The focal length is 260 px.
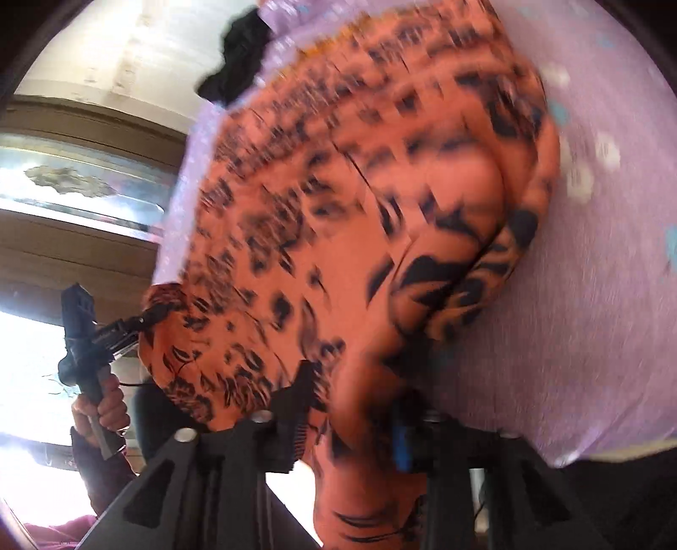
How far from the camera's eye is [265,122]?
257 mm

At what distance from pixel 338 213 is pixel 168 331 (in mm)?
277

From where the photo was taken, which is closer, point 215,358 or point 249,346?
point 249,346

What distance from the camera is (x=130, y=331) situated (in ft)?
0.790

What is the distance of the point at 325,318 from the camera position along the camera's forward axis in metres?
0.163

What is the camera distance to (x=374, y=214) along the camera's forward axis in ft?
0.477

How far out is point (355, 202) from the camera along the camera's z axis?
0.511 ft

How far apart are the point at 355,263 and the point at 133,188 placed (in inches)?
49.43

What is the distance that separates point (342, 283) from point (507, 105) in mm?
144

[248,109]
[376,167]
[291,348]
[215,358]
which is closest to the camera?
[376,167]

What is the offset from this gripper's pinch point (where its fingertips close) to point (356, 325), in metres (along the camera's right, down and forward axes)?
(0.006, -0.021, 0.017)

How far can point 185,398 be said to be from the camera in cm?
25.5

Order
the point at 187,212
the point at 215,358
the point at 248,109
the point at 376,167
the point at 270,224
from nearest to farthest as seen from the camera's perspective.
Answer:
the point at 376,167 < the point at 270,224 < the point at 215,358 < the point at 248,109 < the point at 187,212

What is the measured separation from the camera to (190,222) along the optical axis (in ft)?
1.411

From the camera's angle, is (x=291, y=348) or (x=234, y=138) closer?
(x=291, y=348)

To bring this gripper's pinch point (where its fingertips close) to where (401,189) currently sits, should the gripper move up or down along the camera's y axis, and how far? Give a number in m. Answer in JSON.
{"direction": "up", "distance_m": 0.095}

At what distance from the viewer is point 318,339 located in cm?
16.4

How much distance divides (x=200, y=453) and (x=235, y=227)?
0.246 m

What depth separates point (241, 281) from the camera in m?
0.234

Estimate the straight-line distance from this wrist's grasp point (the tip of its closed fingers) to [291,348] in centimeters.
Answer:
6.3

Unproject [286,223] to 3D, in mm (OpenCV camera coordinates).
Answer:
(-45, -60, 198)

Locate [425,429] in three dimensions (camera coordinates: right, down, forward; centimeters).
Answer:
(2.7, 4.3, 7.5)

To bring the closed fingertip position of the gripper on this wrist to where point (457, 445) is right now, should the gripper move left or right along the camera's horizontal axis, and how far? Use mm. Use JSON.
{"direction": "right", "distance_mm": 33}

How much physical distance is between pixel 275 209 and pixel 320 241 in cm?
7.0

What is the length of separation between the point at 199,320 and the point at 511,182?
330mm

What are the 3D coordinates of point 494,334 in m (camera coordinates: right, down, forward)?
(0.068, 0.017, 0.103)

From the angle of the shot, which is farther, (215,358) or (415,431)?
(215,358)
